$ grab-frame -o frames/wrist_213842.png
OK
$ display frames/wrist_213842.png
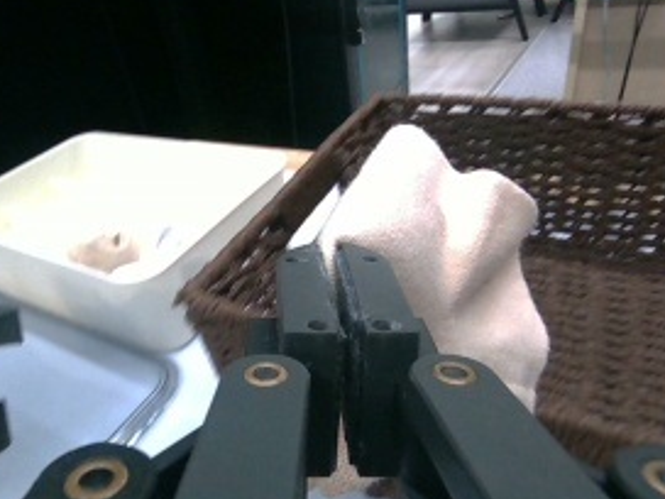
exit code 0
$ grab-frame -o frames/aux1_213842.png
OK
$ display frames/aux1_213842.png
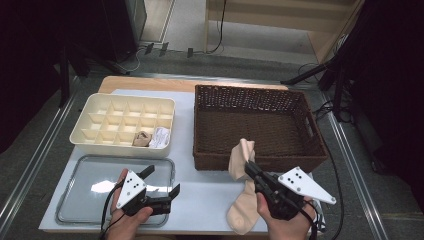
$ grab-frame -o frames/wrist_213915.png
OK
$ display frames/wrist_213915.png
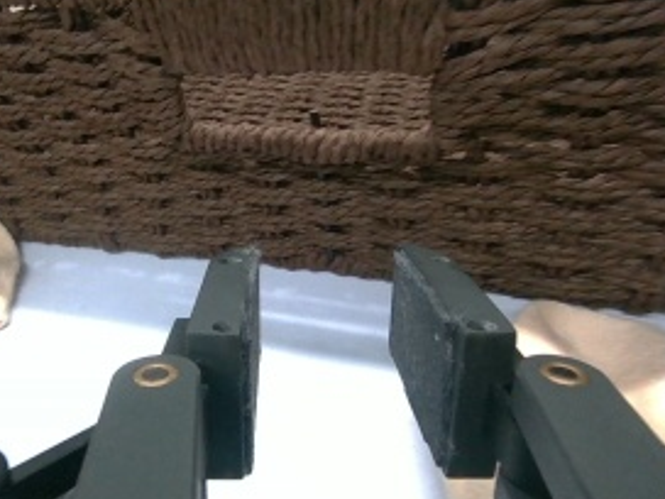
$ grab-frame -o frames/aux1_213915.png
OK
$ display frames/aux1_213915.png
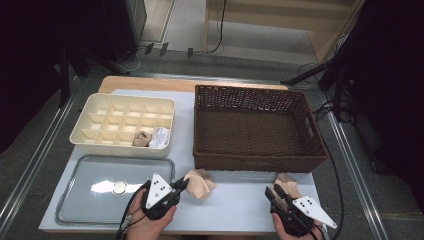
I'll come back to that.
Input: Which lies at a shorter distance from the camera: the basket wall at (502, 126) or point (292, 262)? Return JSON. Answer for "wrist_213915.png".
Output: {"answer": "basket wall at (502, 126)"}
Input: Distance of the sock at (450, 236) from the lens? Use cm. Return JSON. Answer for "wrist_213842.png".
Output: {"answer_cm": 14.7}
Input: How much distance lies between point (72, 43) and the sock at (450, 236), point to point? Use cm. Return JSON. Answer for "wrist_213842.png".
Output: {"answer_cm": 142.5}
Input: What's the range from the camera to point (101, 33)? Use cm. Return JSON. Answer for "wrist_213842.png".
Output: {"answer_cm": 136.1}
